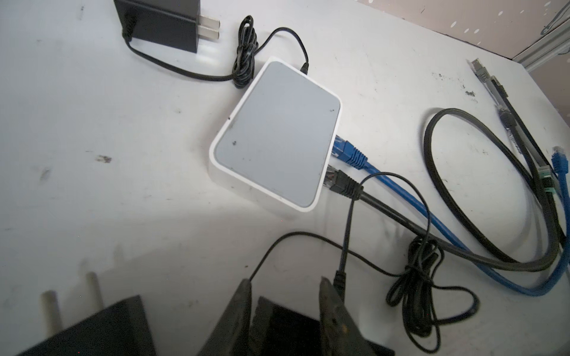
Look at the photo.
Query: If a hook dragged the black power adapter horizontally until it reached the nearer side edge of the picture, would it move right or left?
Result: left
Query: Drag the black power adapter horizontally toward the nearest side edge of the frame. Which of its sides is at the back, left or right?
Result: right
